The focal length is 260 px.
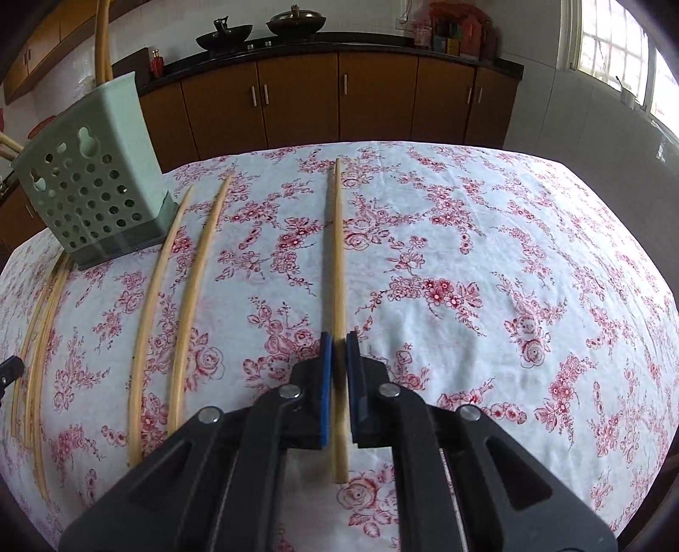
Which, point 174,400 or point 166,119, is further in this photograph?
point 166,119

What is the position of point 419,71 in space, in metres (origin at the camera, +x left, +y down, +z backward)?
(-0.409, -1.045, -0.970)

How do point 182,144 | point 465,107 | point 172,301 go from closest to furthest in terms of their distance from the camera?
1. point 172,301
2. point 182,144
3. point 465,107

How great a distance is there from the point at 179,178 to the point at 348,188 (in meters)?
0.199

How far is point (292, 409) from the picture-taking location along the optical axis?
0.244ft

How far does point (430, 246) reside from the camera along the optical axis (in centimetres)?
17.8

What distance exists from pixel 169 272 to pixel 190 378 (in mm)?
86

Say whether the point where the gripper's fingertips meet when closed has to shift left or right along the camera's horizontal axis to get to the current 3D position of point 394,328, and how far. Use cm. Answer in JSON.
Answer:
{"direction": "right", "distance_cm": 2.9}

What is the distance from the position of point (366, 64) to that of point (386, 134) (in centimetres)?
41.9

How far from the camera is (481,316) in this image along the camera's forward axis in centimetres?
13.9

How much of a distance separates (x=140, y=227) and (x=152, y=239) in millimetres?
16

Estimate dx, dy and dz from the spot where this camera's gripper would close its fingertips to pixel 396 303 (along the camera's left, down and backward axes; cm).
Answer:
(-3.2, -2.2, -1.7)

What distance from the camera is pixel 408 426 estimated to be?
0.204 feet

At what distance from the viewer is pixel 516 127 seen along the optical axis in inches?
46.56

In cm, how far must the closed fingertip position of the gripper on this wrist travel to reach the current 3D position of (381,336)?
2.2

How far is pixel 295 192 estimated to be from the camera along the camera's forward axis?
22.0cm

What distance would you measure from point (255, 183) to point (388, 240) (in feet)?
0.463

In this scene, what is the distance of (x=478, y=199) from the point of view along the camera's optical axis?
221 mm

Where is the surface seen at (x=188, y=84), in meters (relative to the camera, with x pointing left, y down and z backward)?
(0.692, -0.886, -0.803)

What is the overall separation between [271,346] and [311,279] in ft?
0.160

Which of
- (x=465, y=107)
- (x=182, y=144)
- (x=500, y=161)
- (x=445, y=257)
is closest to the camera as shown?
(x=445, y=257)

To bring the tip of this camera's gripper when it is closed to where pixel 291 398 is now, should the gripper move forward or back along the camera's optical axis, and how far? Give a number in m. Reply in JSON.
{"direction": "back", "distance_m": 0.054}

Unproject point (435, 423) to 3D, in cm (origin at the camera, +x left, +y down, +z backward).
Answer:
(-3.0, 4.6, -6.9)

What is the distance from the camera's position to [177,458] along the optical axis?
0.049m

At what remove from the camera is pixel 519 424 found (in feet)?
0.312

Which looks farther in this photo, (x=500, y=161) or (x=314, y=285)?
(x=500, y=161)

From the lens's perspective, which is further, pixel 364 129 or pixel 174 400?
pixel 364 129
